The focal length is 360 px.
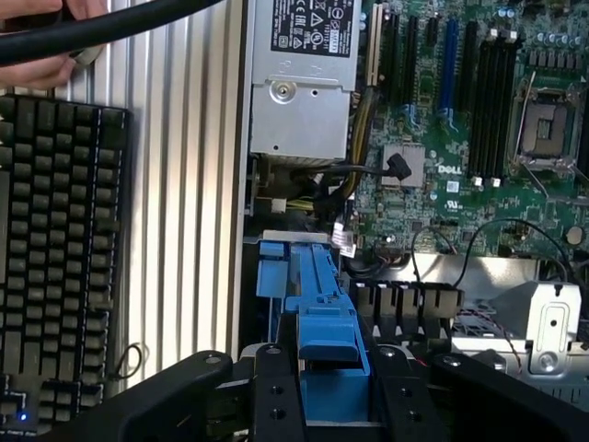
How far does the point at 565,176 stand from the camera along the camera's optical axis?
1.315ft

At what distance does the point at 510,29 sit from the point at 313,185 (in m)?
0.265

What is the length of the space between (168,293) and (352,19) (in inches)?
13.12

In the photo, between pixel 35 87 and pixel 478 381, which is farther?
pixel 35 87

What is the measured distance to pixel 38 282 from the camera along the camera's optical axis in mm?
373

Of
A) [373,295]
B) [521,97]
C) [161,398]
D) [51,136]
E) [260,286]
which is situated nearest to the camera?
[161,398]

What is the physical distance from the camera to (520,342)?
13.10 inches

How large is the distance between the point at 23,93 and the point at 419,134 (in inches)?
16.76

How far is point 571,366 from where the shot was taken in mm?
338

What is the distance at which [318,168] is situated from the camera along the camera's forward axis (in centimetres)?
30.2

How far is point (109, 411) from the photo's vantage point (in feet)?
0.257

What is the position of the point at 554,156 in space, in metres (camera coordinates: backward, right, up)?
(-0.394, 0.286, 0.076)

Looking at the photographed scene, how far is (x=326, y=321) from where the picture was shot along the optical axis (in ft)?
0.373

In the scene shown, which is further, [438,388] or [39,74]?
[39,74]

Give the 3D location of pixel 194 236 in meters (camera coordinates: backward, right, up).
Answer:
(-0.408, -0.112, -0.013)

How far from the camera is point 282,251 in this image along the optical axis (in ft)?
0.817

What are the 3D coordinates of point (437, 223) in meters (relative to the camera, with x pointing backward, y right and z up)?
(-0.399, 0.158, 0.002)

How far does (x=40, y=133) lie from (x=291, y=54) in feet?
0.935

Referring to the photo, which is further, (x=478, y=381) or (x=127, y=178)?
(x=127, y=178)

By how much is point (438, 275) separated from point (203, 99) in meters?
0.330

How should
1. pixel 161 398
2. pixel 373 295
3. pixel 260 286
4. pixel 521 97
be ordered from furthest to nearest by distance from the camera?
pixel 521 97 → pixel 373 295 → pixel 260 286 → pixel 161 398

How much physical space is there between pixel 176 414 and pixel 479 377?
7.8 centimetres

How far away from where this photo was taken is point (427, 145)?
0.389m
